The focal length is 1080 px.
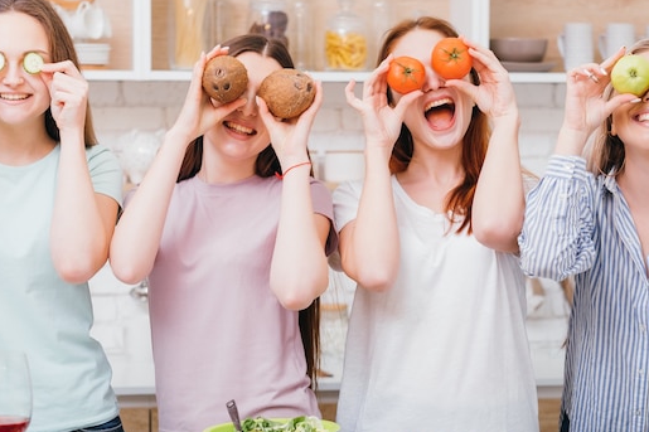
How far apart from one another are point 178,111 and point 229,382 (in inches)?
72.4

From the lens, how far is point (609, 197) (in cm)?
222

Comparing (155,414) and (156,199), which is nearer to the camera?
(156,199)

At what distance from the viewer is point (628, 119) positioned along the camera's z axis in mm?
2162

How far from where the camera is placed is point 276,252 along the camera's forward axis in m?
2.04

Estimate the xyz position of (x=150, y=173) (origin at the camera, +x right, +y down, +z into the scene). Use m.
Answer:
(-0.34, -0.08, 2.11)

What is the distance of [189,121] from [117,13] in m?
1.68

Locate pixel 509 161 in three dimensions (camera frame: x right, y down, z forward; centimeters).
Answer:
(37, -11, 214)

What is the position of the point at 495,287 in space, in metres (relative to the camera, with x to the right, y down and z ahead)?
(0.34, 0.14, 2.13)

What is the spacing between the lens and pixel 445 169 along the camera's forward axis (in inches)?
90.0

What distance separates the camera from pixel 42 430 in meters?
2.03

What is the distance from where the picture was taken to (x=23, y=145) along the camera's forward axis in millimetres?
2189

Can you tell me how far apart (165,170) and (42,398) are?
0.49m

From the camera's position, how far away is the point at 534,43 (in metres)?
3.51

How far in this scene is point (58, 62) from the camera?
2.19 metres

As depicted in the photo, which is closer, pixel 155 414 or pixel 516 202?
pixel 516 202

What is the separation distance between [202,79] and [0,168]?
0.44 meters

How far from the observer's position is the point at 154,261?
2112mm

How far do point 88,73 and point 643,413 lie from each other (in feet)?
6.73

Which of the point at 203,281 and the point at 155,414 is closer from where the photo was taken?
the point at 203,281

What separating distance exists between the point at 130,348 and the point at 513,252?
6.04 ft
